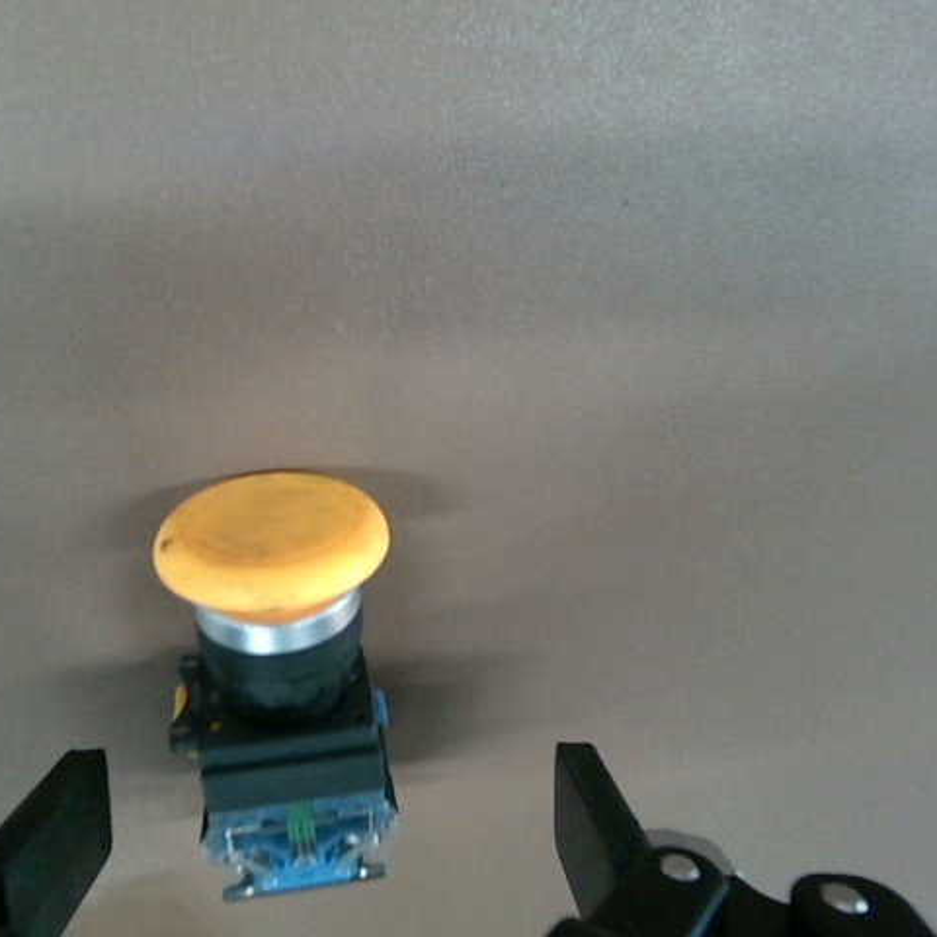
Operator: Q: how far are the fingertips from the yellow button seen at 264,547?
Robot: 6.7 centimetres
